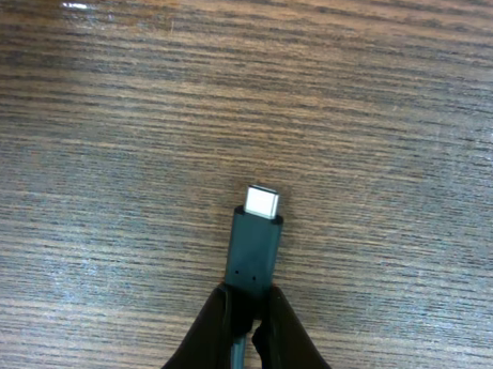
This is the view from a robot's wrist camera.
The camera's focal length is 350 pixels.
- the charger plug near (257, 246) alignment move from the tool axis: 0.002 m right; 0.019 m up
